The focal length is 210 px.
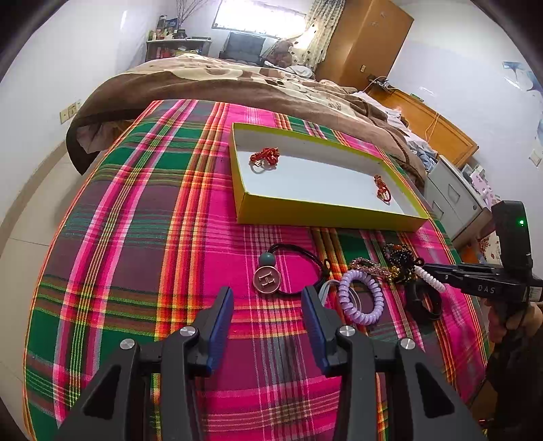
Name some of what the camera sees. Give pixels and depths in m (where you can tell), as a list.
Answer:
- white floor [319, 179]: 0.264 m
- round copper-coloured disc [266, 280]: 0.146 m
- small red knotted ornament [265, 156]: 0.243 m
- lilac spiral coil hair band [361, 297]

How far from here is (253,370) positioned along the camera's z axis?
0.111m

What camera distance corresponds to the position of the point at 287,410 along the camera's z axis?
98 mm

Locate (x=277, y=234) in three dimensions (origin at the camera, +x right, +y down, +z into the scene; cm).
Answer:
(0.7, -0.3, 18.6)

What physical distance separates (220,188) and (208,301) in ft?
0.379

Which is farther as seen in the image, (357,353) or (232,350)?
(232,350)

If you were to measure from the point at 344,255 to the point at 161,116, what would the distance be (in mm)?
335

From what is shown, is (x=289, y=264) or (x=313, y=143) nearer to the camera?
(x=289, y=264)

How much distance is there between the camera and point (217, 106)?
35.0cm

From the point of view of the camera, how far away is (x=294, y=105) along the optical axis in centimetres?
71.5

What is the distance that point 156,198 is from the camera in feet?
0.557

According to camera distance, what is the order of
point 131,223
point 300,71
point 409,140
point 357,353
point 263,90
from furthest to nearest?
1. point 300,71
2. point 409,140
3. point 263,90
4. point 131,223
5. point 357,353

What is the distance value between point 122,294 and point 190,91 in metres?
0.711

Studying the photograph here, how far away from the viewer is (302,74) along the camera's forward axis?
198.0 centimetres

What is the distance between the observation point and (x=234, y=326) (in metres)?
0.126

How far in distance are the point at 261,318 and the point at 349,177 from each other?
0.839 ft

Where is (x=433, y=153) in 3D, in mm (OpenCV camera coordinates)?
(1151, -585, 1029)

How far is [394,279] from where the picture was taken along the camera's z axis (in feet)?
0.629
